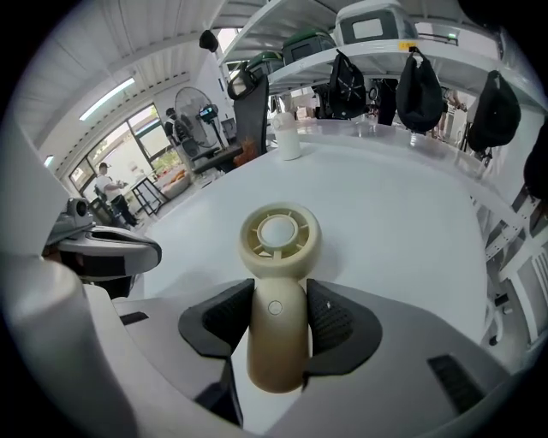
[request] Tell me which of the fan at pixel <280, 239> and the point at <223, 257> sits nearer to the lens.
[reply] the fan at pixel <280, 239>
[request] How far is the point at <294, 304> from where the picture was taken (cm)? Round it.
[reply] 8 cm
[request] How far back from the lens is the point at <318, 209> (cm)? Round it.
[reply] 21 cm
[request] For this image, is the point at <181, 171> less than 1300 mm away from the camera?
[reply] no
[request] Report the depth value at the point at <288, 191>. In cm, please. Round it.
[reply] 26 cm
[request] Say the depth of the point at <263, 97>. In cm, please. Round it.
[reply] 51 cm
